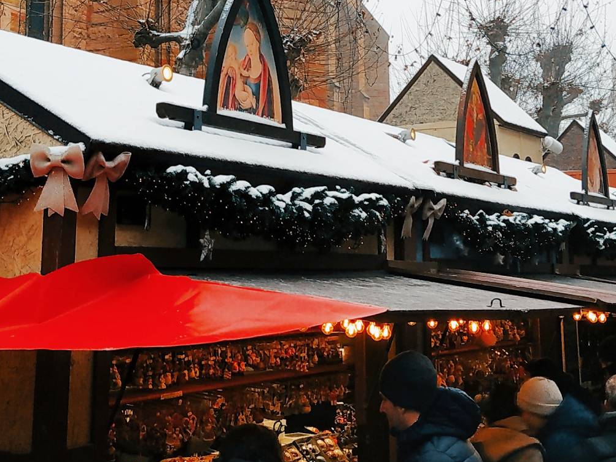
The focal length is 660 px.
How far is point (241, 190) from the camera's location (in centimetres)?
459

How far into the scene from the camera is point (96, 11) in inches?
715

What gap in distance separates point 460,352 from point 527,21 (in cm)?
1787

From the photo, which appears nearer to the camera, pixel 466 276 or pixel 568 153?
pixel 466 276

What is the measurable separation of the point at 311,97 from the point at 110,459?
18.3 metres

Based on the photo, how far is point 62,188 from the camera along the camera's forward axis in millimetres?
3941

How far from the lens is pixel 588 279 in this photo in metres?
9.55

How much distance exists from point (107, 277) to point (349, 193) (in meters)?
2.27

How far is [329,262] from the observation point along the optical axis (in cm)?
589

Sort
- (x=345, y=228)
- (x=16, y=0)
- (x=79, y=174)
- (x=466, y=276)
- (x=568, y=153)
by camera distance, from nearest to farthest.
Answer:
(x=79, y=174)
(x=345, y=228)
(x=466, y=276)
(x=16, y=0)
(x=568, y=153)

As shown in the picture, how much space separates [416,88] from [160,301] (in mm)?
14470

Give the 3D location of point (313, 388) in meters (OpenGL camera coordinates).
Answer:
(0.06, -1.51, -6.34)

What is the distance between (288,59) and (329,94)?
38.0 ft

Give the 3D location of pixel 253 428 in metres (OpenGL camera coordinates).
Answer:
(-0.24, -0.87, -2.90)

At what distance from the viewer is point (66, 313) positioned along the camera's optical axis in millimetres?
3385

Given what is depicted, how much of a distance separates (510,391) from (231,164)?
109 inches

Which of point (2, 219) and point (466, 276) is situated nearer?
point (2, 219)

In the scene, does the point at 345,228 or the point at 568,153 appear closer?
the point at 345,228

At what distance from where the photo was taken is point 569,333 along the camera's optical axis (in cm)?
1007

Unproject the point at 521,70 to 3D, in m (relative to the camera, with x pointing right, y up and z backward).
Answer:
(8.24, 6.15, -25.58)

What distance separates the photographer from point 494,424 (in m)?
4.59

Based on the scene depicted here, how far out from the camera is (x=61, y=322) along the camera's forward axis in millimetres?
3254

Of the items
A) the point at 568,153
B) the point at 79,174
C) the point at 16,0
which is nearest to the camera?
the point at 79,174
